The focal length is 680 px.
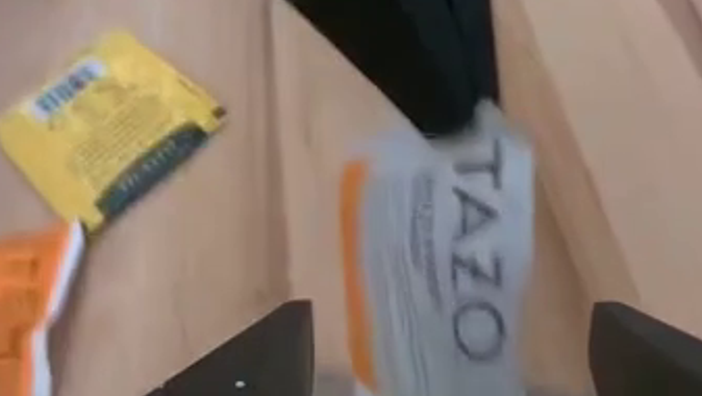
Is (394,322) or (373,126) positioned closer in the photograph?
(394,322)

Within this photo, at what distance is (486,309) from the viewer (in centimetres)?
10.6

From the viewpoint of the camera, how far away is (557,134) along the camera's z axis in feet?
0.682

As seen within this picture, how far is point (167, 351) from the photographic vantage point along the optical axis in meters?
0.197

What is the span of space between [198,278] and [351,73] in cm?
8.9

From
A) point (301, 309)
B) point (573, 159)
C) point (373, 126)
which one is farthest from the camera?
point (373, 126)

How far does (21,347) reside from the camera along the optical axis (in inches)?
7.88

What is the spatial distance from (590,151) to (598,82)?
2.8 centimetres

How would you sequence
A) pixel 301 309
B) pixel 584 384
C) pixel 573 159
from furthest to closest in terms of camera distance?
pixel 573 159, pixel 584 384, pixel 301 309

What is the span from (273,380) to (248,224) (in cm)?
13.8

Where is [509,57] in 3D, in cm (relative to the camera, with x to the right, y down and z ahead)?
(5.5, -4.8, 23.0)

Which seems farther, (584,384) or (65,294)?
(65,294)

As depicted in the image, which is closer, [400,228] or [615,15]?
[400,228]

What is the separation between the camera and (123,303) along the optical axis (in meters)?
0.209

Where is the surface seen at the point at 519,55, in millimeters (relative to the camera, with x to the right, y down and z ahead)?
(58, -49, 229)

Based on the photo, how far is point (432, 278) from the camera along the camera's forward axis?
112mm

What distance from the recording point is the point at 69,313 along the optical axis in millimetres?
212

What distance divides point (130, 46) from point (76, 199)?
0.228 feet

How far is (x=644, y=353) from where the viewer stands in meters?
0.085

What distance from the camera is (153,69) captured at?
0.850ft

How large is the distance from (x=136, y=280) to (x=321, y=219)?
60mm

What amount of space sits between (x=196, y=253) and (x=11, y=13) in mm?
169

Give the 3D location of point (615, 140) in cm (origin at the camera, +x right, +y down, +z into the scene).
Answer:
(8.1, -1.7, 20.1)
